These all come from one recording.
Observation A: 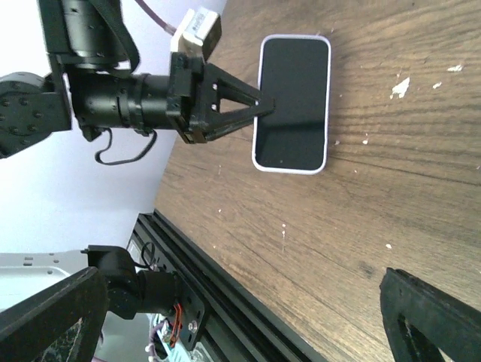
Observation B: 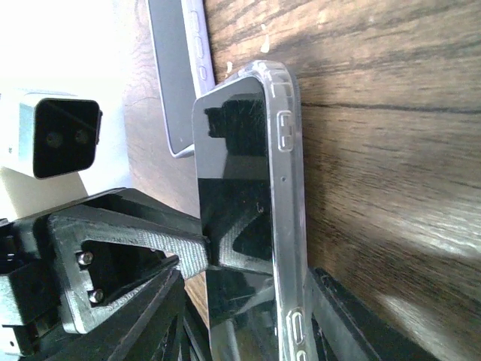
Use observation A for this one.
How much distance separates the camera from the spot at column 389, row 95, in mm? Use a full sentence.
The distance from the camera to the spot at column 389, row 95 is 279 mm.
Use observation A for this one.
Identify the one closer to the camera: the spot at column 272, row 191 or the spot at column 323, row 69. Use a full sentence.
Between the spot at column 272, row 191 and the spot at column 323, row 69, the lens is nearest to the spot at column 323, row 69.
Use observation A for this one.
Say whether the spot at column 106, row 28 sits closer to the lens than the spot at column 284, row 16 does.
Yes
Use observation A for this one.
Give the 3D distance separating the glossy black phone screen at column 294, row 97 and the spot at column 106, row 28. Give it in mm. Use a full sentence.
Taking depth into account, the glossy black phone screen at column 294, row 97 and the spot at column 106, row 28 are 191 mm apart.
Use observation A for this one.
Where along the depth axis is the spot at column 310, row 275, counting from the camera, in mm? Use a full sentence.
The spot at column 310, row 275 sits 293 mm from the camera.
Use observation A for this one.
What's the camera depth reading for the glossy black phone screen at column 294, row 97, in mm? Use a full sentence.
From the look of it, the glossy black phone screen at column 294, row 97 is 312 mm from the camera.
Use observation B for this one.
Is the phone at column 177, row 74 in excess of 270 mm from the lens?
No
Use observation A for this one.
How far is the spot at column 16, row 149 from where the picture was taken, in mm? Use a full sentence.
The camera is separated from the spot at column 16, row 149 by 270 mm.
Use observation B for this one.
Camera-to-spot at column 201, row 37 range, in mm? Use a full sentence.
The spot at column 201, row 37 has a depth from the camera of 157 mm.
